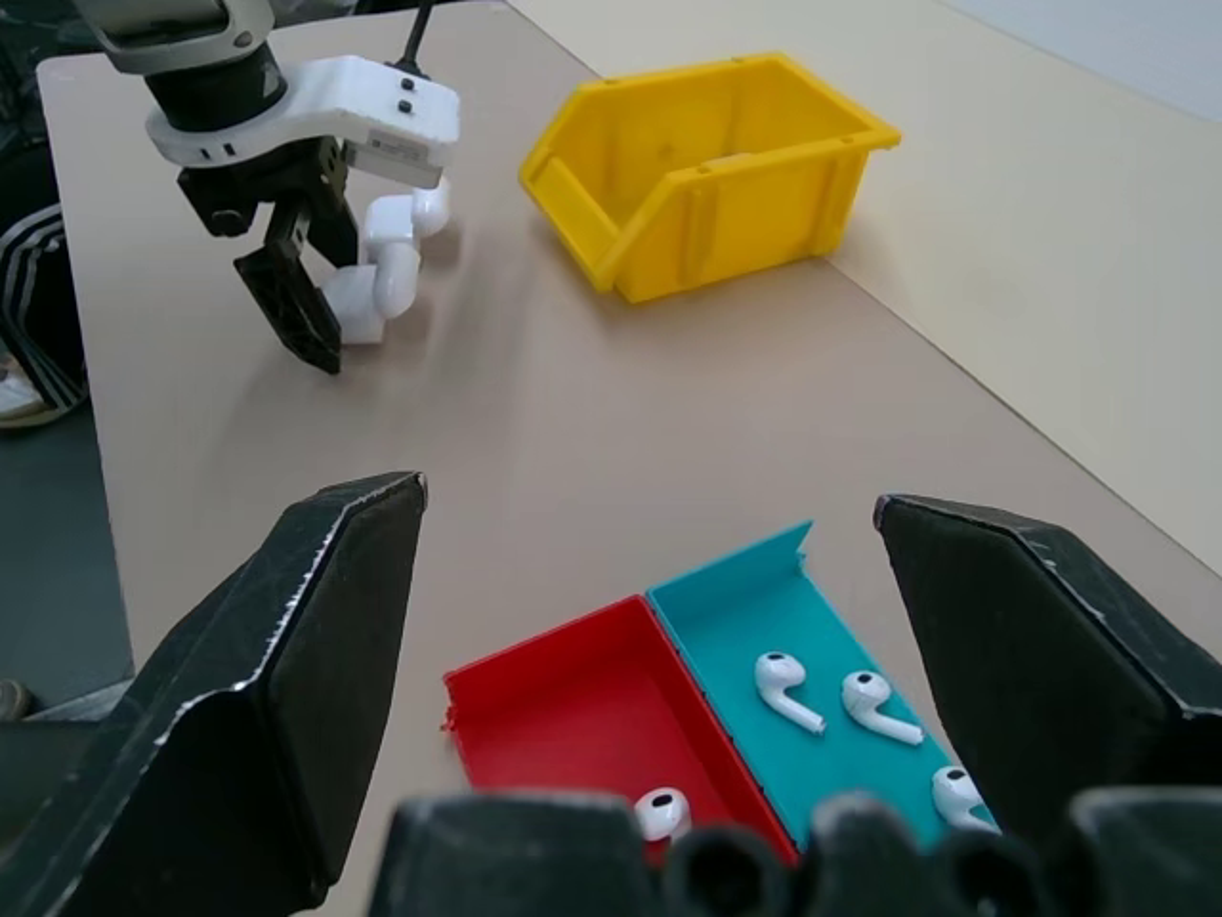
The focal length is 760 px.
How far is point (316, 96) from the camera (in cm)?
30.2
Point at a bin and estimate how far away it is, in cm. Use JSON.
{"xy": [690, 176], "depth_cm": 34.9}
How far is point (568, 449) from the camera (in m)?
0.332
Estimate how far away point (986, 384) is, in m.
0.361
